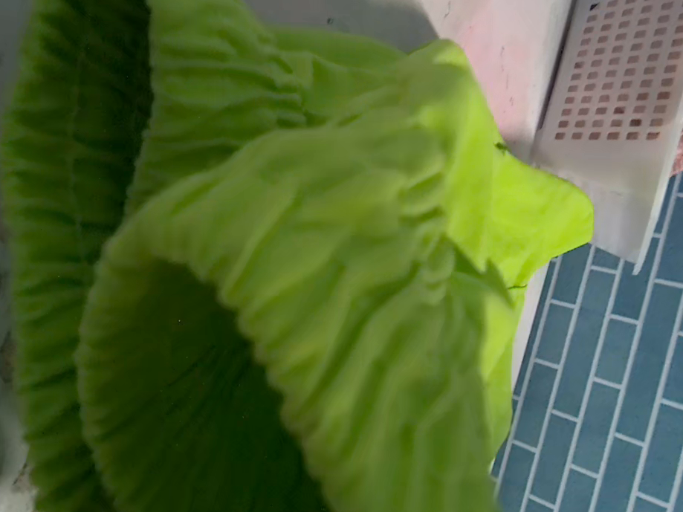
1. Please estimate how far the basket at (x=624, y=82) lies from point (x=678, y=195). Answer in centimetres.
45.1
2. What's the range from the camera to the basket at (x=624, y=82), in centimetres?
45.5
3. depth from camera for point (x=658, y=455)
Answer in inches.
29.7
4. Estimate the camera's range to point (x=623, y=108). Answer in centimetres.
45.2
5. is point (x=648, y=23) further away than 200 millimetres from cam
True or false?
true
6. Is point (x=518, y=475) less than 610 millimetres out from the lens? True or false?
false
